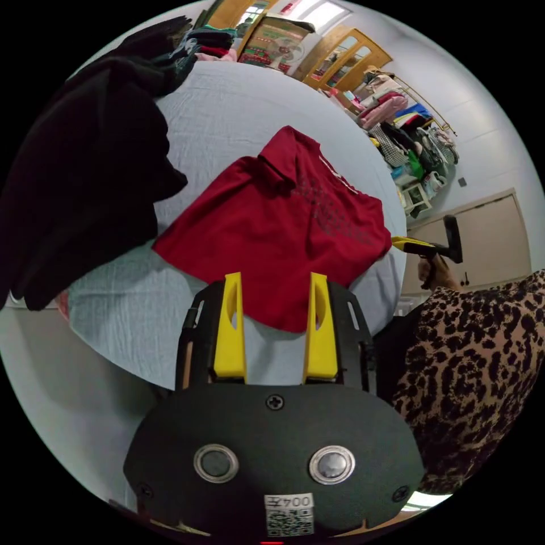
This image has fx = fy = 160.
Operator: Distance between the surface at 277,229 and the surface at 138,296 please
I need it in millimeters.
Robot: 210 mm.
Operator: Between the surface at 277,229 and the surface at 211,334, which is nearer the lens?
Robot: The surface at 211,334.
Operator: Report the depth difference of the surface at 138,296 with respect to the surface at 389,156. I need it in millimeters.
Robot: -853 mm.
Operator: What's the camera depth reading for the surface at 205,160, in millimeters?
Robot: 206 mm.
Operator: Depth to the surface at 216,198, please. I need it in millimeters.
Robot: 196 mm.
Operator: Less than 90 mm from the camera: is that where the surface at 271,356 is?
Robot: No.
